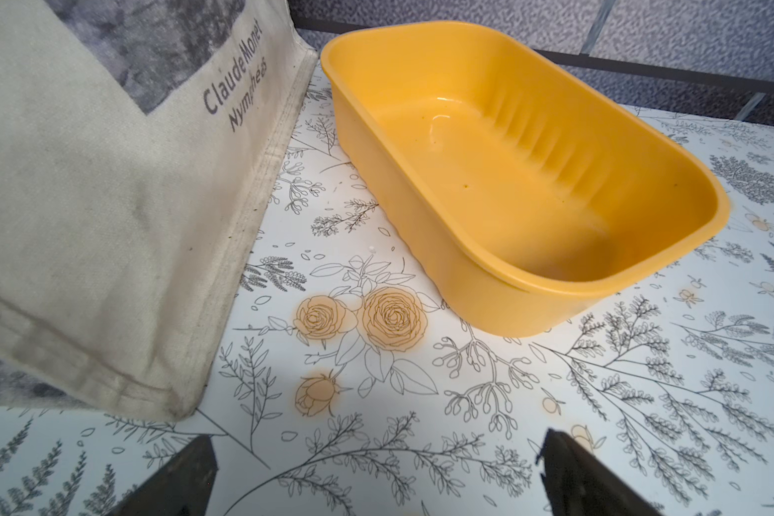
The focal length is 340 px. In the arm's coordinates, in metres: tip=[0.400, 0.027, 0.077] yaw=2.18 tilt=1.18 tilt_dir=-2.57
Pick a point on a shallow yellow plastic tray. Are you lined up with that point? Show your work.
Shallow yellow plastic tray: pixel (538, 198)
Spot straight below the gripper: (366, 487)
Offset right in the image: about 0.135 m
Offset up in the image: about 0.184 m
Image right, in the arm's axes = (cos(yaw), sin(yaw)) = (cos(2.18), sin(2.18)) = (-0.572, 0.820)
Image up, in the arm's axes = (-sin(yaw), cos(yaw)) = (-0.820, -0.572)
Move = offset right * image right + offset up * image up = 0.135 * (-0.572, 0.820) + 0.184 * (-0.820, -0.572) = (-0.228, 0.005) m
Target = tip + move = (0.400, 0.027) + (-0.228, 0.005) = (0.172, 0.032) m
Length of the move = sqrt((-0.228)^2 + 0.005^2) = 0.228 m
Lined up (within 0.02 m)? 0.228 >= 0.02, so no
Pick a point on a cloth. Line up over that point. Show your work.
Cloth: pixel (101, 88)
Spot straight below the gripper: (366, 487)
Offset right in the image: about -0.105 m
Offset up in the image: about 0.104 m
Image right, in the arm's axes = (cos(yaw), sin(yaw)) = (cos(2.18), sin(2.18)) = (-0.572, 0.820)
Image up, in the arm's axes = (-sin(yaw), cos(yaw)) = (-0.820, -0.572)
Move = offset right * image right + offset up * image up = -0.105 * (-0.572, 0.820) + 0.104 * (-0.820, -0.572) = (-0.025, -0.146) m
Target = tip + move = (0.400, 0.027) + (-0.025, -0.146) = (0.375, -0.119) m
Length of the move = sqrt((-0.025)^2 + (-0.146)^2) = 0.148 m
Already lined up (within 0.02 m)? 0.148 >= 0.02, so no
